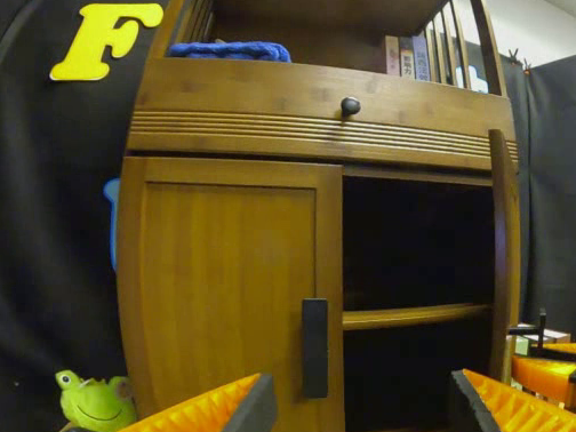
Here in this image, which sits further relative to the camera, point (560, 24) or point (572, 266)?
point (560, 24)

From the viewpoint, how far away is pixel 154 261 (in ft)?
1.379

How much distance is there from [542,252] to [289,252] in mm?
1134

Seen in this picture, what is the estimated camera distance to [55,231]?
0.807 metres

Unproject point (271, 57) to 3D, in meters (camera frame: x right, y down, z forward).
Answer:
(-0.034, -0.269, 0.507)

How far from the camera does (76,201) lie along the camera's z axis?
0.826 meters

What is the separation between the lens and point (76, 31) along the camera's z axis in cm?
85.6

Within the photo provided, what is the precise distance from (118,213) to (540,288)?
4.362ft

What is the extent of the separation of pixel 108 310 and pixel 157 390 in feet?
1.686

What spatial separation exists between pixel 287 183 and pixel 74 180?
0.679m

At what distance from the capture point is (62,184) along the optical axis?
0.820 metres

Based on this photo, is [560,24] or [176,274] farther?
[560,24]

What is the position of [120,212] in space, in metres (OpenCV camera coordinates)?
(-0.207, -0.004, 0.418)

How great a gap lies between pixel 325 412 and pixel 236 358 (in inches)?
5.74

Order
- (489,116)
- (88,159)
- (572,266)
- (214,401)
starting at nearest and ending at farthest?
(214,401) < (489,116) < (88,159) < (572,266)

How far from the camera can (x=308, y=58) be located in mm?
885

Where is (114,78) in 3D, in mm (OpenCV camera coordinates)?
(-499, -417, 871)

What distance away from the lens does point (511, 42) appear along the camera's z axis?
4.680 feet

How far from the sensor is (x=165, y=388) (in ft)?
1.326

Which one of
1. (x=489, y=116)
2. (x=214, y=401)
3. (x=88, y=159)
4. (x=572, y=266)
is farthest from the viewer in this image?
(x=572, y=266)

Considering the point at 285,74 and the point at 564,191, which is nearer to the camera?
the point at 285,74

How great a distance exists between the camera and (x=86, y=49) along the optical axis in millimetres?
858

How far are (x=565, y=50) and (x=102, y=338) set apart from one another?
2756mm
